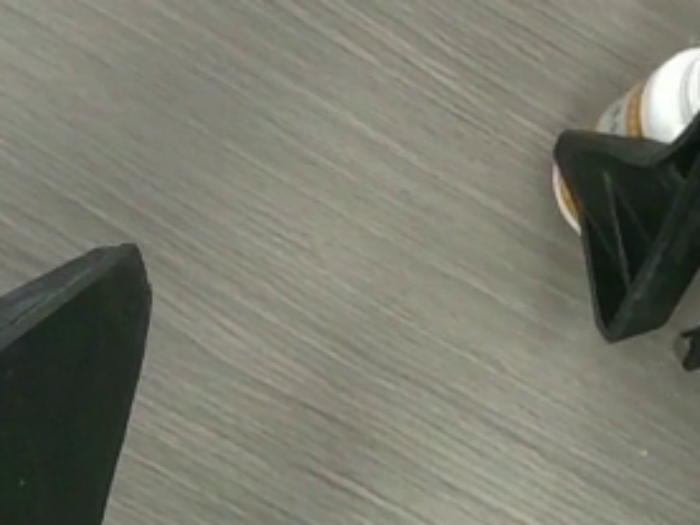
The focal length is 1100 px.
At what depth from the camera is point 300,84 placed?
41.4cm

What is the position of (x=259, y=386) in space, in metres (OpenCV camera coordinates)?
(-0.030, 0.042, 0.390)

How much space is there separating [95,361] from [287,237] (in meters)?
0.266

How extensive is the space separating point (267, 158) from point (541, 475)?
0.151 m

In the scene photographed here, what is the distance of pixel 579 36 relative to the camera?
0.428 m

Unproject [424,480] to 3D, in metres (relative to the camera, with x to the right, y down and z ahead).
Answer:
(0.027, 0.075, 0.388)

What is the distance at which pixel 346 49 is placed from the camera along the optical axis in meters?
0.419

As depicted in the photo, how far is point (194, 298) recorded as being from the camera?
0.395m

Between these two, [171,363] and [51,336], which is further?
[171,363]

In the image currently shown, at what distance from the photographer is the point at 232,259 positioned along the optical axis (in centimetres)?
39.9

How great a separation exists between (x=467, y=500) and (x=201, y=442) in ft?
0.305

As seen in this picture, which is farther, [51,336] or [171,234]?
[171,234]

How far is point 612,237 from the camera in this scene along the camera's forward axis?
34.6 centimetres

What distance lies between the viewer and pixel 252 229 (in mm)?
402

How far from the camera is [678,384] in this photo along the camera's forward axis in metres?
0.402

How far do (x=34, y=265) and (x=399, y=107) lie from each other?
0.141 m

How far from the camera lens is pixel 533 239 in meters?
0.409

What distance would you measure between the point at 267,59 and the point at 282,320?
3.90 inches

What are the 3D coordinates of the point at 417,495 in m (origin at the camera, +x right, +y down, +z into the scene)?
(0.024, 0.079, 0.387)

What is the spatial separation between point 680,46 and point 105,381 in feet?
1.145
